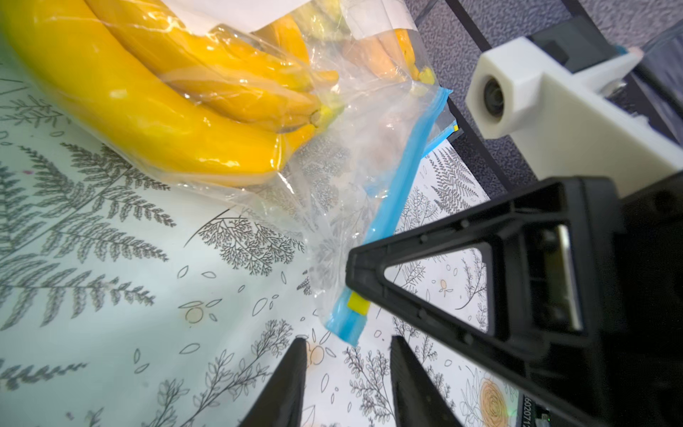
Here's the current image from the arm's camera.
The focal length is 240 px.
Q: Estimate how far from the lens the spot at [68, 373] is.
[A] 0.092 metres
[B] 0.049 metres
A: A
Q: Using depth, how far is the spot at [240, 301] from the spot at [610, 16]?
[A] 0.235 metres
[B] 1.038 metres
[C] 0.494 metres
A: C
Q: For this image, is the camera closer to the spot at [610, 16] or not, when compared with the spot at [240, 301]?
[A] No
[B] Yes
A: A
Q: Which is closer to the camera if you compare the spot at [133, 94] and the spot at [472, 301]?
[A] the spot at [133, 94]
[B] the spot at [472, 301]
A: A
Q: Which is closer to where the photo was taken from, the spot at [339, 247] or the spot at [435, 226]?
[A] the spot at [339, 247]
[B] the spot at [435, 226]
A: B
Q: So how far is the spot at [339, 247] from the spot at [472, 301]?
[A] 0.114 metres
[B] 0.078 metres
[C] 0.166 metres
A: C
